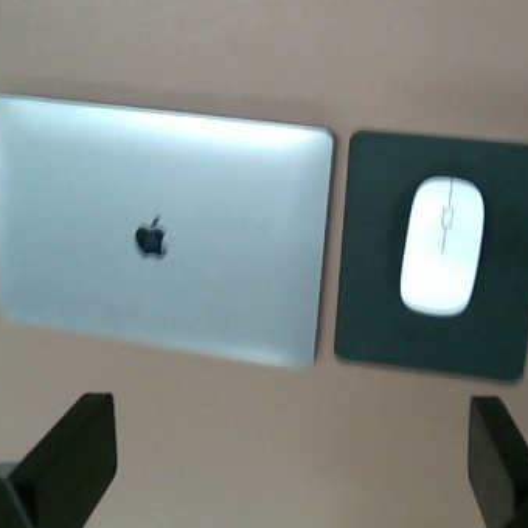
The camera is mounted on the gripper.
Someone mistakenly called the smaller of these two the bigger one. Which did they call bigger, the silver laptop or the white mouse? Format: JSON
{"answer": "the white mouse"}

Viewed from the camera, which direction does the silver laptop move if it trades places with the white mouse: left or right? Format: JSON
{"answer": "right"}

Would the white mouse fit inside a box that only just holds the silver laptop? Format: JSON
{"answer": "yes"}

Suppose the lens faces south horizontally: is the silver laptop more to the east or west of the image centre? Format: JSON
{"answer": "east"}

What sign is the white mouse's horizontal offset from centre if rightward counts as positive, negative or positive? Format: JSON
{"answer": "positive"}

